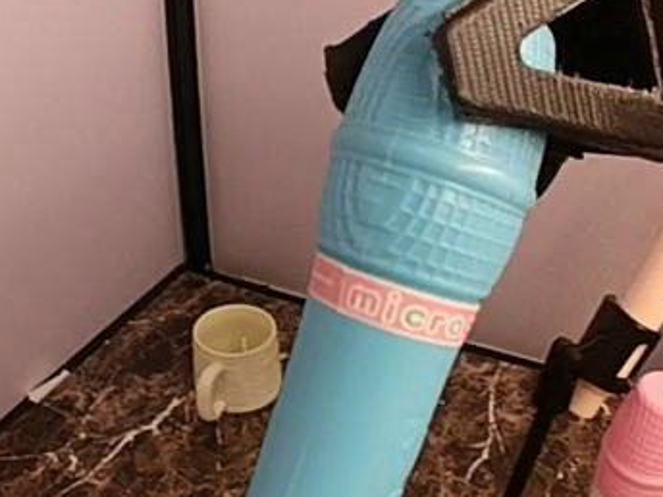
The breadth of the cream mug seen at <238, 372> is about four inches.
In this photo, of the cream mug seen at <238, 372> and the pink microphone seen at <654, 438>, the more distant one is the cream mug.
